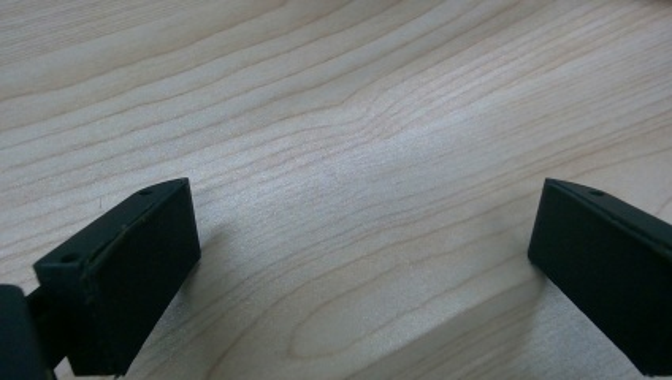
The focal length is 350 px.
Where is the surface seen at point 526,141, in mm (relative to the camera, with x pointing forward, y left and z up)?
(86, -48, 12)

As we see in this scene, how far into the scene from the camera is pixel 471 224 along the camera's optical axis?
77 millimetres

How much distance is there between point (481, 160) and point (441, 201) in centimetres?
1.6

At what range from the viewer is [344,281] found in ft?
0.234

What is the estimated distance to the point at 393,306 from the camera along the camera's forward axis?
2.73 inches

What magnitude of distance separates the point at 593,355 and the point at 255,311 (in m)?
0.067

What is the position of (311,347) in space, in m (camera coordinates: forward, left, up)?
(0.066, 0.005, -0.030)

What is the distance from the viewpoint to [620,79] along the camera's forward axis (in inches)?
3.75

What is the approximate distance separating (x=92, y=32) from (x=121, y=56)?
0.046 feet

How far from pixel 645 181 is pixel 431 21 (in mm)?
70

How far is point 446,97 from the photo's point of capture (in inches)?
3.60

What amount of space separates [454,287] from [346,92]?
5.5cm

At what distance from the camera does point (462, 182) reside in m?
0.081

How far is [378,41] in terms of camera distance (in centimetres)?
9.9

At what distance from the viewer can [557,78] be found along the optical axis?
3.74 inches

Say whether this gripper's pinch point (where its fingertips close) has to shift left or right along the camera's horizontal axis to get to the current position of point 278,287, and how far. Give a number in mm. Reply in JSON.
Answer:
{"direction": "left", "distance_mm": 21}

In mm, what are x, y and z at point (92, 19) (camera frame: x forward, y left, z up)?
(101, 72, 51)

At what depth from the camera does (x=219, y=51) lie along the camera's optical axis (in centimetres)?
9.7

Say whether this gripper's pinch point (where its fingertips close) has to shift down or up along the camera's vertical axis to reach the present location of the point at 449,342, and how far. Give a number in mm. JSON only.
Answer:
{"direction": "down", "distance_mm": 22}

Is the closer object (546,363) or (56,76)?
(546,363)

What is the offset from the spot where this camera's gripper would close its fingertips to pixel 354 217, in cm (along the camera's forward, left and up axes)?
(-3.7, 0.5, 0.1)

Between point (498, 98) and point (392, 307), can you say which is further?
point (498, 98)

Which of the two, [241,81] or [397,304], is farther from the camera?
[241,81]

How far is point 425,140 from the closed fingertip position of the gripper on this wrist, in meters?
0.037

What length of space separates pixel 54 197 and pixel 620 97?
0.145 m
